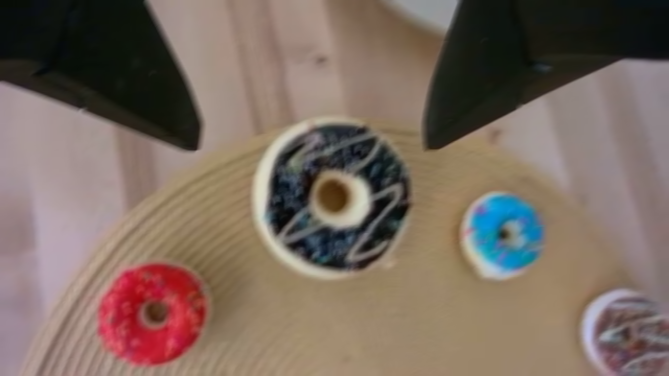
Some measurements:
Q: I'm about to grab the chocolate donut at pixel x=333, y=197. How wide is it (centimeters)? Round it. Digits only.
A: 8
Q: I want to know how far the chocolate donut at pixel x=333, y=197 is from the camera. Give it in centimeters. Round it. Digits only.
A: 18
